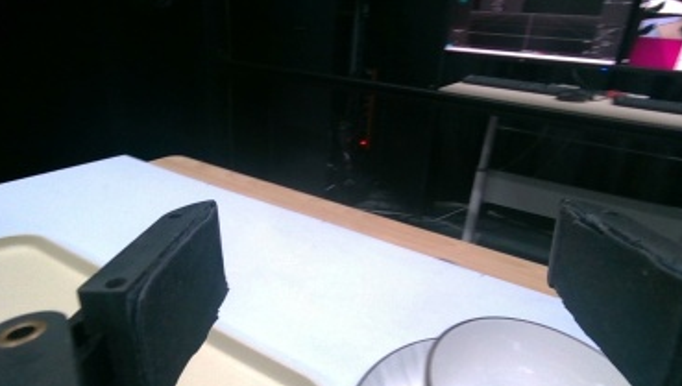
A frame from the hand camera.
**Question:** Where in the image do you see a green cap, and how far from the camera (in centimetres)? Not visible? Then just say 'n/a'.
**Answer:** n/a

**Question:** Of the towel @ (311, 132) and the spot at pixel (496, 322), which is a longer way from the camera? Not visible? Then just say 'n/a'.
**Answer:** n/a

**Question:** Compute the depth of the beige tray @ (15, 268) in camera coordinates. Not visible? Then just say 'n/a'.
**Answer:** About 37.1 centimetres from the camera.

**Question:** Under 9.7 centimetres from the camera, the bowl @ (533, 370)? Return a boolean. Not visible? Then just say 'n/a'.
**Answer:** False.

